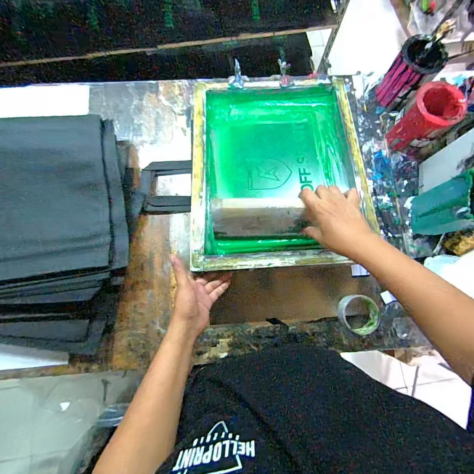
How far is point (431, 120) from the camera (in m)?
0.588
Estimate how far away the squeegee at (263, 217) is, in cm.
48.9
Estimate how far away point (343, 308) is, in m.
0.587
